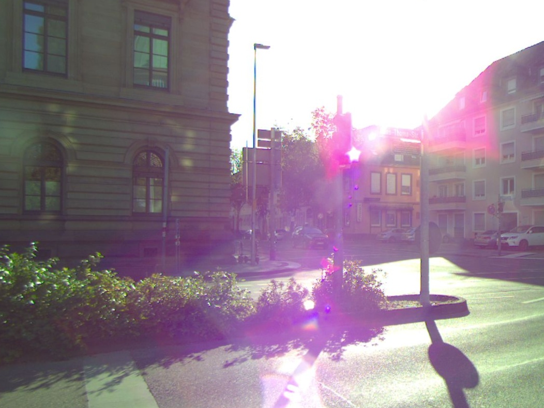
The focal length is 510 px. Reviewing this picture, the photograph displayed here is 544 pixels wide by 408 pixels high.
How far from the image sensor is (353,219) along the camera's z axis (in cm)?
5503

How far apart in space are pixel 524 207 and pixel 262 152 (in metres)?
22.8

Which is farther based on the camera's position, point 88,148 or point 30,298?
point 88,148

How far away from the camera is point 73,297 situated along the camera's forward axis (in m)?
6.40

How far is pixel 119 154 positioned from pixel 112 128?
2.94 ft

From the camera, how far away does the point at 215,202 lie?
2069cm

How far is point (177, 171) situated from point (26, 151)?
4955 millimetres

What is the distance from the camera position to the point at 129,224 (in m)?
19.6

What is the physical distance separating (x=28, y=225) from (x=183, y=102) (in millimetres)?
6837

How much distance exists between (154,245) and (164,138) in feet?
12.8

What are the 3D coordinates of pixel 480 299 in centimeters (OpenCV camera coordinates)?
(408, 180, 946)

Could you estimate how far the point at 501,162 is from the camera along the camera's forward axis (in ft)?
129

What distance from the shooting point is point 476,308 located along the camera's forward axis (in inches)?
333

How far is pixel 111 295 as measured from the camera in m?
6.81

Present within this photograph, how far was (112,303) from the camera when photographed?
6900 millimetres

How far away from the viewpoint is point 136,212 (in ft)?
65.9

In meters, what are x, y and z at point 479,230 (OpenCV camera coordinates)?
(14.74, 1.84, 34.58)

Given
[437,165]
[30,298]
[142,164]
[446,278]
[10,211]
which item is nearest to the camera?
[30,298]

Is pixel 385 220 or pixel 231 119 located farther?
pixel 385 220

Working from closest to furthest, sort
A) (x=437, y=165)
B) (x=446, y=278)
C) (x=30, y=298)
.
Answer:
1. (x=30, y=298)
2. (x=446, y=278)
3. (x=437, y=165)

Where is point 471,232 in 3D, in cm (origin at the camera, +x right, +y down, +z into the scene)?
(1454, 198, 3546)

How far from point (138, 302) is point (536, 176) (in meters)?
36.2

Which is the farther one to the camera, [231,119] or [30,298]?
[231,119]
